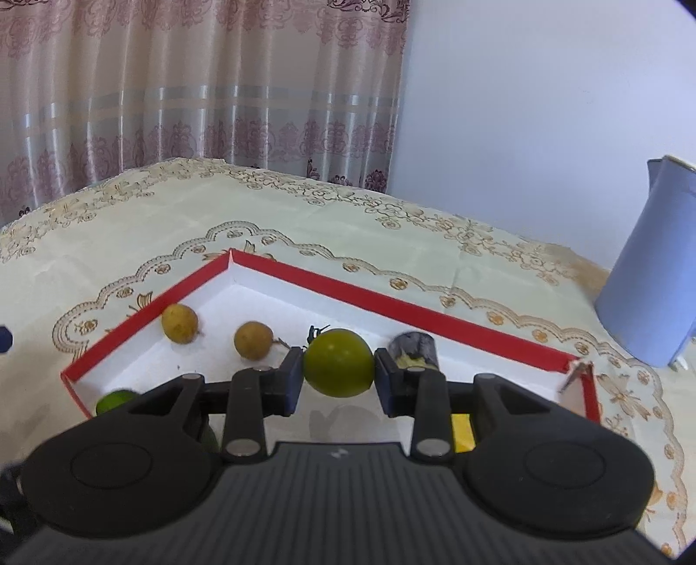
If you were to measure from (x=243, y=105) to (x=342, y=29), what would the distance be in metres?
0.463

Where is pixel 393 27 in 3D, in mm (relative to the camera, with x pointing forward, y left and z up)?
(966, -215, 958)

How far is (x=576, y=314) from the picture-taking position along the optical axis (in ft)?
1.025

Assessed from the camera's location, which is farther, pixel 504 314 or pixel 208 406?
pixel 504 314

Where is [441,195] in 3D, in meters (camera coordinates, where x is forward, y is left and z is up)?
(1.157, -0.392, 0.303)

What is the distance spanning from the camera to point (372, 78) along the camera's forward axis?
1063 mm

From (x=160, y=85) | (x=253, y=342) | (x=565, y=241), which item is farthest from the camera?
(x=565, y=241)

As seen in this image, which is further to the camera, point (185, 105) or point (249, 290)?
point (185, 105)

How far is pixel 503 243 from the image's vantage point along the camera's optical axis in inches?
17.93

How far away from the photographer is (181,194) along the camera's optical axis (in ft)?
1.579

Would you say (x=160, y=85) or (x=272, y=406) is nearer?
(x=272, y=406)

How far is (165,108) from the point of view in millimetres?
734

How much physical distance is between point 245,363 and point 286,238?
20.0 centimetres

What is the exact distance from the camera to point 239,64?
2.582 feet

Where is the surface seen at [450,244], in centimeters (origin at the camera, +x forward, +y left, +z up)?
(42.1, -15.2, 4.2)

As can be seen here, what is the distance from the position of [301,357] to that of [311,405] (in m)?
0.077

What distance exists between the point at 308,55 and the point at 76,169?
2.498ft

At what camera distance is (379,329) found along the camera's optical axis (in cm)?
25.1

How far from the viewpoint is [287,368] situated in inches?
4.27

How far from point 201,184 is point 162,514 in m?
0.572

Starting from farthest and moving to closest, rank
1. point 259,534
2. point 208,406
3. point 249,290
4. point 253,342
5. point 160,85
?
point 160,85 > point 249,290 > point 253,342 > point 208,406 > point 259,534

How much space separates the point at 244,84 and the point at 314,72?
0.234m

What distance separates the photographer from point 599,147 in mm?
686
